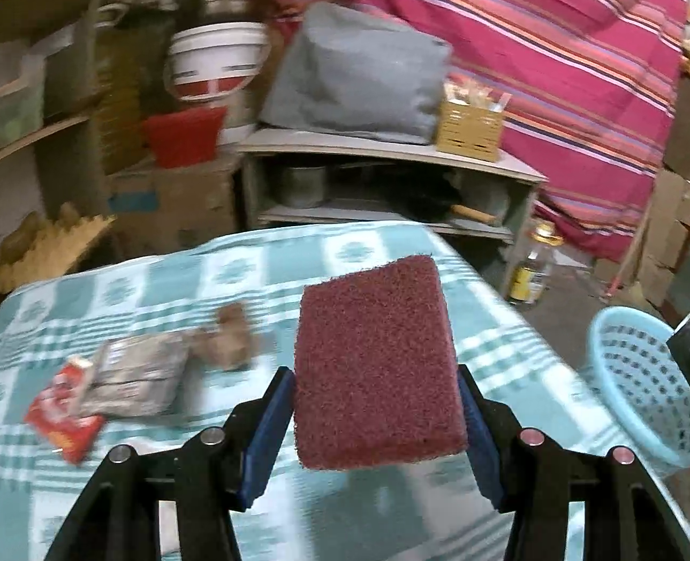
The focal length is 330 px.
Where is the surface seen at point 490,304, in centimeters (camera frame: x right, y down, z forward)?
(16.7, 2.7, 35.5)

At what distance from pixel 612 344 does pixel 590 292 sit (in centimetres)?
123.5

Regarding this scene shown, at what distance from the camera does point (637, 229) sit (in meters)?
1.148

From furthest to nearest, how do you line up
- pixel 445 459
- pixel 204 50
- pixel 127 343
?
pixel 204 50
pixel 127 343
pixel 445 459

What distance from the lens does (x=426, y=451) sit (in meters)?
0.081

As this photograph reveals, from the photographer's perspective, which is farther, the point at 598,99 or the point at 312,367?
the point at 598,99

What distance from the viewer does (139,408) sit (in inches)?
7.65

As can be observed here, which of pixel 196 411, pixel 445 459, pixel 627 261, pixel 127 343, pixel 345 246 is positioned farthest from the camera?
pixel 627 261

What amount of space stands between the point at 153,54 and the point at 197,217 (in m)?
0.645

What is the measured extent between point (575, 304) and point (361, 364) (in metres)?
1.480

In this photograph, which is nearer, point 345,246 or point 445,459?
point 445,459

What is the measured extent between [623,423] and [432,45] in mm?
836

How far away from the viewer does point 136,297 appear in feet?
1.134

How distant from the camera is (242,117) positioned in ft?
2.830

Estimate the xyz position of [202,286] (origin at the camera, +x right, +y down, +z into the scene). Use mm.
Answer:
(-170, 7, 369)

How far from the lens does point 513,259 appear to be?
2.824 ft

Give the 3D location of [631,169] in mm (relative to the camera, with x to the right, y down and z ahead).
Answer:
(1250, -515, 987)

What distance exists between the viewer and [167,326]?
1.024 ft

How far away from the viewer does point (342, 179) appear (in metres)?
1.029

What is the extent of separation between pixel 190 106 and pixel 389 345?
95.3 cm

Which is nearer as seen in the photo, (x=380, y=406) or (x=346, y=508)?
(x=380, y=406)

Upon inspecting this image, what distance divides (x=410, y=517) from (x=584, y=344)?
1.190 metres

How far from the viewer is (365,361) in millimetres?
106
